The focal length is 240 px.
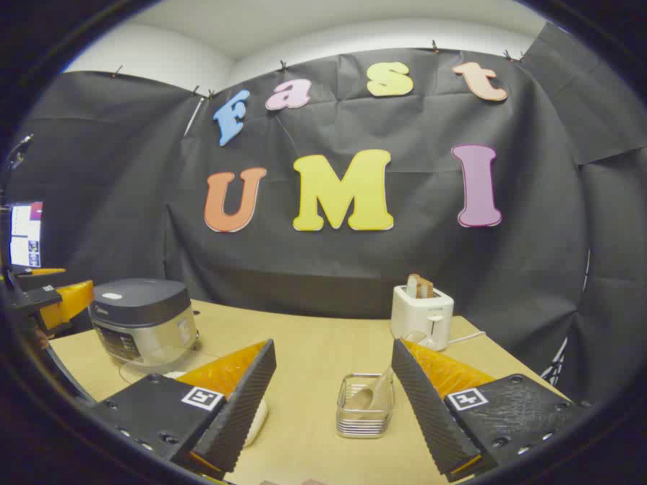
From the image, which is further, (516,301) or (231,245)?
(231,245)

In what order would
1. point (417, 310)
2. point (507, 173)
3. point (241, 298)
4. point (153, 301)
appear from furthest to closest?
1. point (241, 298)
2. point (507, 173)
3. point (417, 310)
4. point (153, 301)

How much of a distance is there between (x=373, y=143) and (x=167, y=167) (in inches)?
42.56

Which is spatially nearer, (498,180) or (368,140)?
(498,180)

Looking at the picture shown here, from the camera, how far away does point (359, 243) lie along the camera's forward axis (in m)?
0.782

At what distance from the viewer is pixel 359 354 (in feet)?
1.765

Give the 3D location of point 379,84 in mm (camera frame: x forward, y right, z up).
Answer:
(787, 226, 767)

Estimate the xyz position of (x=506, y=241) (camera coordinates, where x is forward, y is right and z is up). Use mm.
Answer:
(612, 594, 18)

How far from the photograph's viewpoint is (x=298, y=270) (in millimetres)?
846

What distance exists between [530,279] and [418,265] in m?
0.421

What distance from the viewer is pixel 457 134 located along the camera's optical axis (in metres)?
0.657

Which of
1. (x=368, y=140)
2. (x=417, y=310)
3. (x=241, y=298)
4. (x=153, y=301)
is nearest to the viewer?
(x=153, y=301)

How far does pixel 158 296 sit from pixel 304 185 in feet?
2.147

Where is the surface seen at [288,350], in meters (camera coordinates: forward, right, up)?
(0.565, -0.093, -0.319)

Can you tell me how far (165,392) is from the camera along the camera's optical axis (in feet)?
0.191

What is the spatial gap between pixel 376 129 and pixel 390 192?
29.5 centimetres

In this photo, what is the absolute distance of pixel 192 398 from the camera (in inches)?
2.36

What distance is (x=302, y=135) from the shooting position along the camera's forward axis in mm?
890

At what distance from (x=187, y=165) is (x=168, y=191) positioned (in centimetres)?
18.9

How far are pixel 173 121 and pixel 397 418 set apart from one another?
1.704 meters

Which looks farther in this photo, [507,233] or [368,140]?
[368,140]

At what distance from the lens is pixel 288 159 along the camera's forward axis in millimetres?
908

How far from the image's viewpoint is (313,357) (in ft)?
1.727
